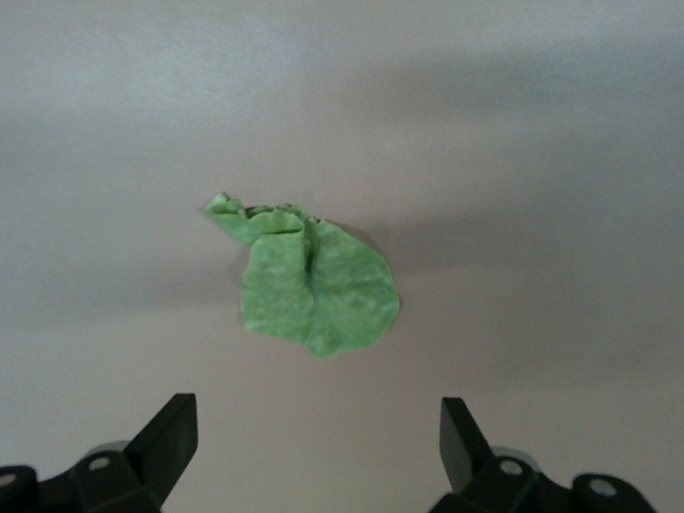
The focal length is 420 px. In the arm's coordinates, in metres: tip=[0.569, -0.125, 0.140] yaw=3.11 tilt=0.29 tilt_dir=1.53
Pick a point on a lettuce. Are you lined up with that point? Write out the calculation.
Lettuce: pixel (315, 283)
Going straight down, the gripper lands at: (330, 279)
Gap right in the image ~ -0.011 m
Gap up in the image ~ -0.003 m
Image right, in the arm's axes = (cos(yaw), sin(yaw)) = (cos(3.11), sin(3.11)) = (-1.000, 0.032)
Image up, in the arm's axes = (-sin(yaw), cos(yaw)) = (-0.032, -1.000)
Move = gap right * image right + gap up * image up = -0.011 * (-1.000, 0.032) + (-0.003) * (-0.032, -1.000) = (0.011, 0.003) m
Target = tip + move = (0.569, -0.125) + (0.011, 0.003) = (0.580, -0.122) m
Length of the move = sqrt(0.011**2 + 0.003**2) = 0.011 m
Lined up (within 0.02 m)? 0.011 < 0.02, so yes
